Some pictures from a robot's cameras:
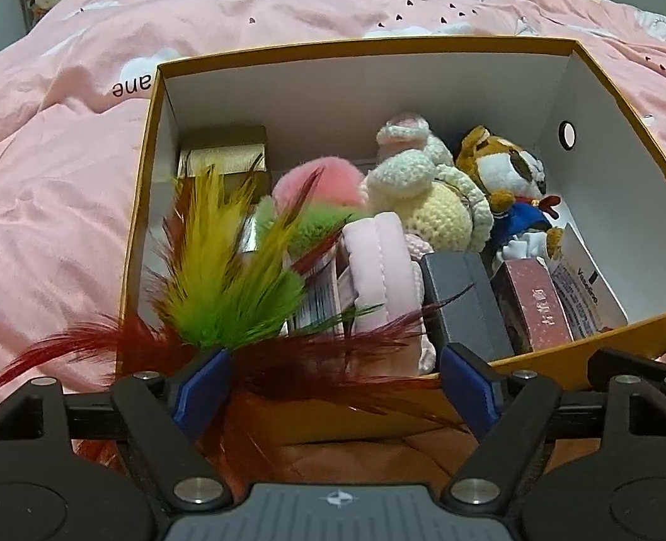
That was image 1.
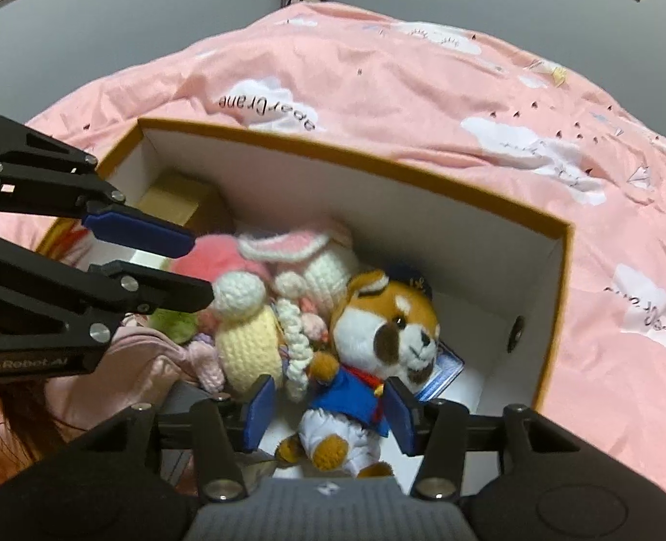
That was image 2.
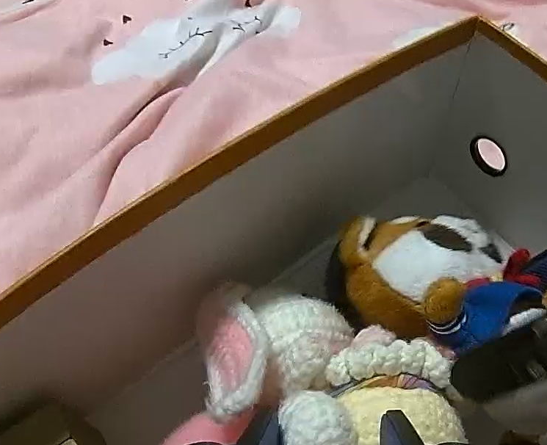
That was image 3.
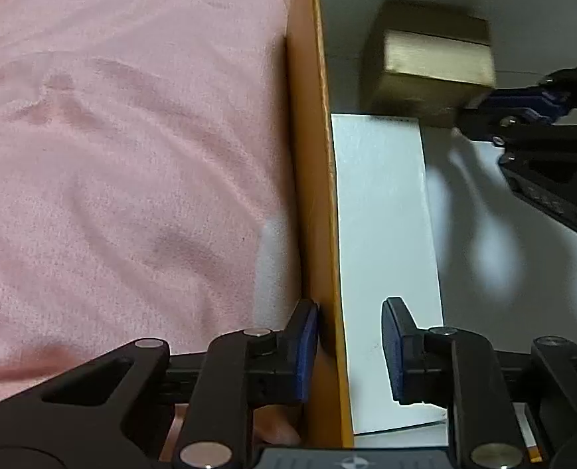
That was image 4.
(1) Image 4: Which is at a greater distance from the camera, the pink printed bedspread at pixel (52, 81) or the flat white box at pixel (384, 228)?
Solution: the flat white box
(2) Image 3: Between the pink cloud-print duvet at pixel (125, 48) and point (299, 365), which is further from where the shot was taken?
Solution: the pink cloud-print duvet at pixel (125, 48)
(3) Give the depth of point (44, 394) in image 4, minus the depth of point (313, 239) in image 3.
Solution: -192 millimeters
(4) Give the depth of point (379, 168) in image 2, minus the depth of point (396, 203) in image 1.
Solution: -92 millimeters
